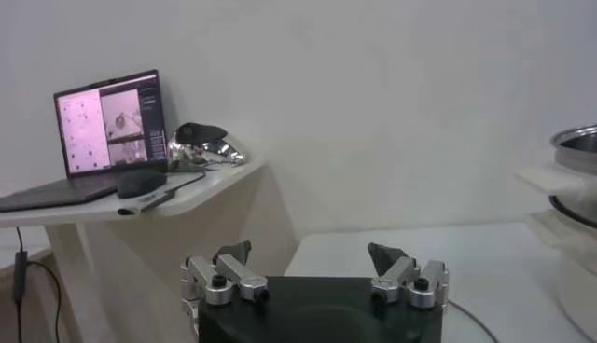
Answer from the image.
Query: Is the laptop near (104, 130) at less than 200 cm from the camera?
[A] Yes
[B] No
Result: A
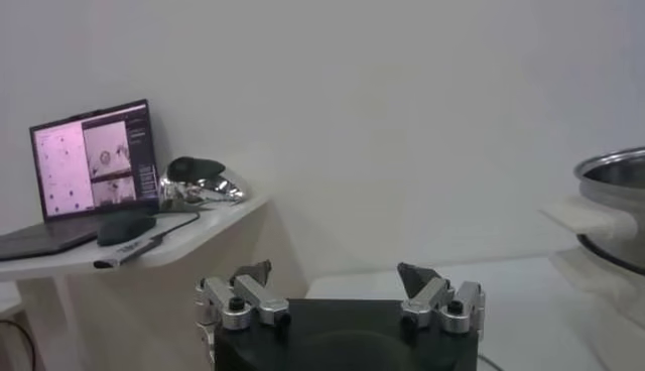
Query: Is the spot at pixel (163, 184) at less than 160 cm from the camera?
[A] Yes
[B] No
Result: A
